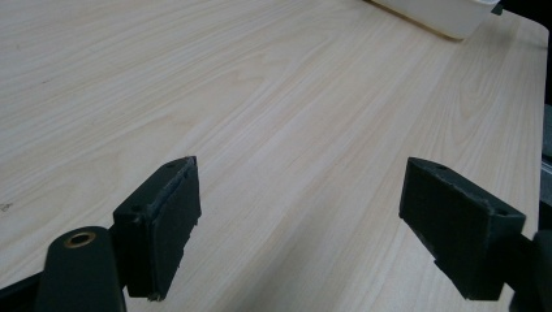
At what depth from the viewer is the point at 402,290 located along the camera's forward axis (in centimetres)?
15.7

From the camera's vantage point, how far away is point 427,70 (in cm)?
30.4

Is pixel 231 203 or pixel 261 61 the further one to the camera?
pixel 261 61

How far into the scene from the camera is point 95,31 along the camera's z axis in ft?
0.835

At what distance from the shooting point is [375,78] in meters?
0.280

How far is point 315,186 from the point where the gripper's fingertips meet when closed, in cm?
8.0

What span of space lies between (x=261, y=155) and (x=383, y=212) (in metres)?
0.091

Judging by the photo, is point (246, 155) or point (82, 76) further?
point (82, 76)

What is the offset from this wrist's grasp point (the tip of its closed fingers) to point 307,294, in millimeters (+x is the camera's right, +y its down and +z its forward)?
(7, 66, 35)

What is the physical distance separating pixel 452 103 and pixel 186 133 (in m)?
0.250

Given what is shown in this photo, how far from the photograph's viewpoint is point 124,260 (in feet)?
0.215

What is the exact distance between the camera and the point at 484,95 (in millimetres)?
293

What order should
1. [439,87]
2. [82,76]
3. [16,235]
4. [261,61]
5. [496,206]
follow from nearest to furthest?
[496,206] < [16,235] < [82,76] < [261,61] < [439,87]

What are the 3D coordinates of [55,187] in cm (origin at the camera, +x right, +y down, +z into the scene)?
(-12.7, 1.8, 16.1)

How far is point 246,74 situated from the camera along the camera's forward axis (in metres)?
0.252

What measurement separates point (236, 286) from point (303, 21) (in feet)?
0.966

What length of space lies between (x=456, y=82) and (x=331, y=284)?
26.5cm

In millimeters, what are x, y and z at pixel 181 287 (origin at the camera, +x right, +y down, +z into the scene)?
(-47, 66, 141)

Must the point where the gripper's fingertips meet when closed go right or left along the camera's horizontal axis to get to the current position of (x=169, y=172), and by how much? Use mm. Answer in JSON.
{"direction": "left", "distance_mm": 41}

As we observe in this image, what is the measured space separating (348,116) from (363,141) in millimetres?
28

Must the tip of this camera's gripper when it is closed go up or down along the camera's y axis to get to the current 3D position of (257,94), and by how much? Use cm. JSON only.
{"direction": "up", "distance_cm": 6.0}

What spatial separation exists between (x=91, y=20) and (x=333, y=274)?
0.996ft

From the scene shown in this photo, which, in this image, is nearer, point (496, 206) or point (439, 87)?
point (496, 206)

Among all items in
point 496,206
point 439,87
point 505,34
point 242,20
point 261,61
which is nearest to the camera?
point 496,206

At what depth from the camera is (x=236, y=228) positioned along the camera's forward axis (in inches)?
6.47

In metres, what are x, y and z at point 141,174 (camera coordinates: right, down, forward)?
(-0.084, 0.012, 0.176)

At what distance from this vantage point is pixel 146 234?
0.209 feet
